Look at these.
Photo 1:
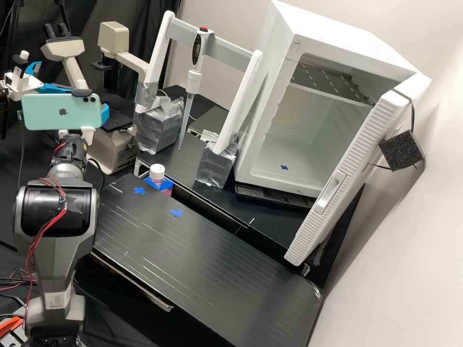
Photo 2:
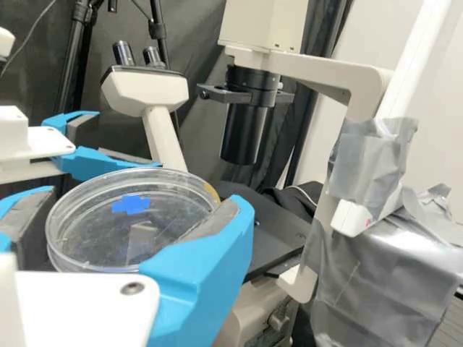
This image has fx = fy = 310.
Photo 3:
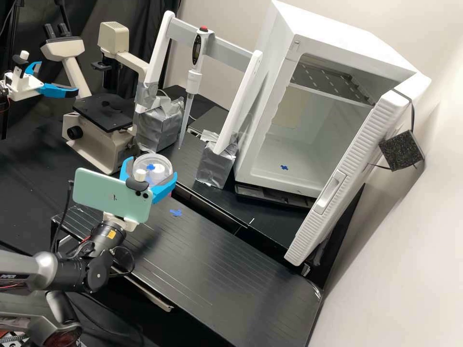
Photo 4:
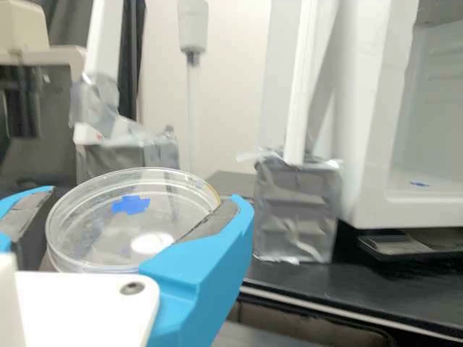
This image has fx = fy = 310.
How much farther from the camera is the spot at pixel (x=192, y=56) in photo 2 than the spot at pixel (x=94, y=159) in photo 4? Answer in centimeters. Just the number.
54.6
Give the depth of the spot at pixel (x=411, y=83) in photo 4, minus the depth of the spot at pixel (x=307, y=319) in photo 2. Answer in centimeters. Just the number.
30.1
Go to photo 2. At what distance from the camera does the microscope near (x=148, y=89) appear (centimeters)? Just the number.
49.7
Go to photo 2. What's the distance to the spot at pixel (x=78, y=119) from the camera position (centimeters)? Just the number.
44.9
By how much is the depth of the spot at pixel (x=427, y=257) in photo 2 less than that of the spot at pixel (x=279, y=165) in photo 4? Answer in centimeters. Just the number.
11.6
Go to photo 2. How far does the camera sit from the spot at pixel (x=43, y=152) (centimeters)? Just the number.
34.0
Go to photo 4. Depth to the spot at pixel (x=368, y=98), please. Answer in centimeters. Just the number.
33.8
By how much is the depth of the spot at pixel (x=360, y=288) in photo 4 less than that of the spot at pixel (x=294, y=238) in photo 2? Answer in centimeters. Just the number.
7.2
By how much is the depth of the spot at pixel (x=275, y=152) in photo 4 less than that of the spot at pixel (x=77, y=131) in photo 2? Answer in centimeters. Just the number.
7.7
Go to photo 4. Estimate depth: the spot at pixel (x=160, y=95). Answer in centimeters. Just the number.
128.4
